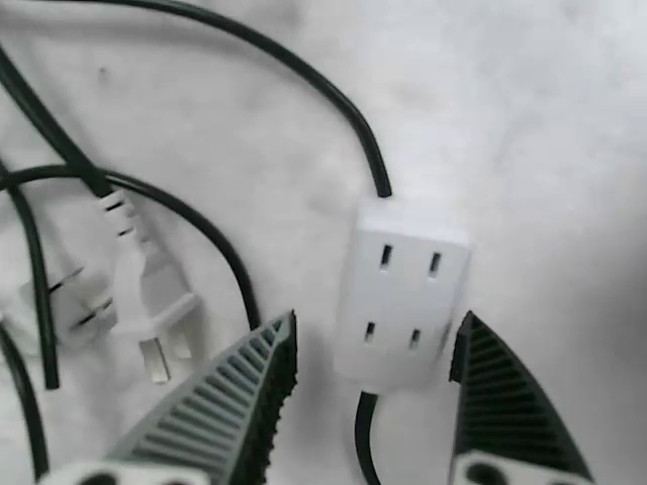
- the loose two-prong plug located at (152, 304) depth estimate: 12.9 centimeters.
- the white outlet socket located at (402, 293) est. width: 3.3 centimeters.
